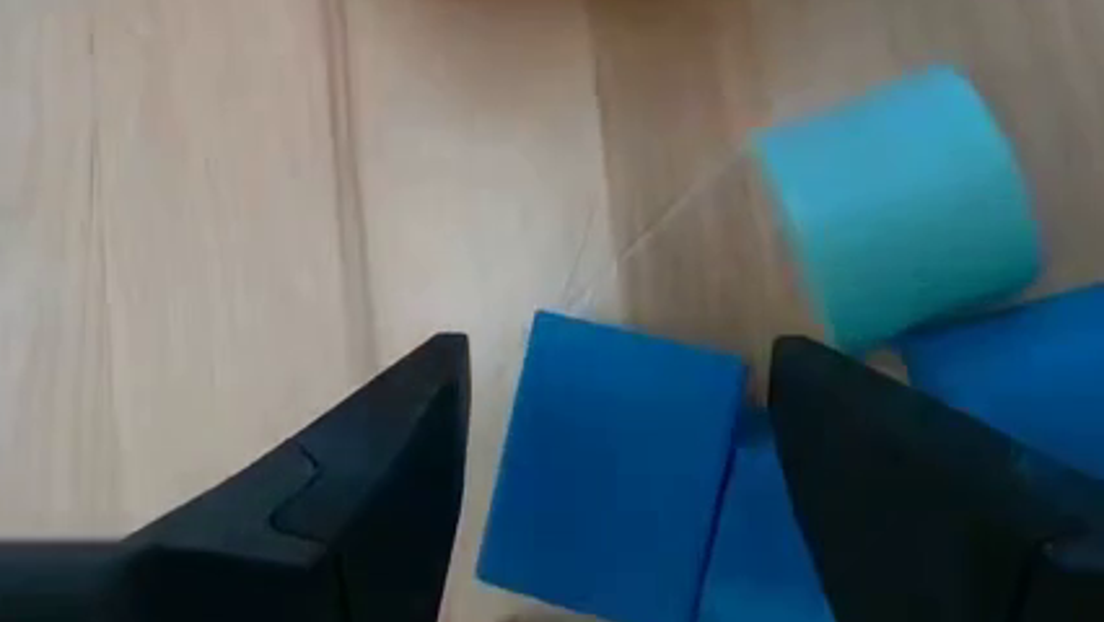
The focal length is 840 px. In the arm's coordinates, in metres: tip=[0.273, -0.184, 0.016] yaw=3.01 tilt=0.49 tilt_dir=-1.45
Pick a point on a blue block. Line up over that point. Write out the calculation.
Blue block: at (612, 465)
Where the gripper would land: (619, 384)
Offset right in the image: about -0.001 m
Offset up in the image: about -0.011 m
Image right, in the arm's axes = (cos(yaw), sin(yaw)) = (cos(3.01), sin(3.01)) = (-0.991, 0.131)
Image up, in the arm's axes = (-sin(yaw), cos(yaw)) = (-0.131, -0.991)
Move = offset right * image right + offset up * image up = -0.001 * (-0.991, 0.131) + (-0.011) * (-0.131, -0.991) = (0.002, 0.011) m
Target = tip + move = (0.273, -0.184) + (0.002, 0.011) = (0.275, -0.173) m
Distance to move = sqrt(0.002^2 + 0.011^2) = 0.011 m
Lined up before moving (within 0.02 m)? 0.011 < 0.02, so yes
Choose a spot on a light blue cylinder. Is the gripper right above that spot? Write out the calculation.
Light blue cylinder: at (897, 211)
Where the gripper would land: (619, 384)
Offset right in the image: about 0.038 m
Offset up in the image: about 0.023 m
Image right, in the arm's axes = (cos(yaw), sin(yaw)) = (cos(3.01), sin(3.01)) = (-0.991, 0.131)
Image up, in the arm's axes = (-sin(yaw), cos(yaw)) = (-0.131, -0.991)
Move = offset right * image right + offset up * image up = 0.038 * (-0.991, 0.131) + 0.023 * (-0.131, -0.991) = (-0.041, -0.018) m
Target = tip + move = (0.273, -0.184) + (-0.041, -0.018) = (0.232, -0.202) m
Distance to move = sqrt((-0.041)^2 + (-0.018)^2) = 0.045 m
Lined up (within 0.02 m)? 0.045 >= 0.02, so no
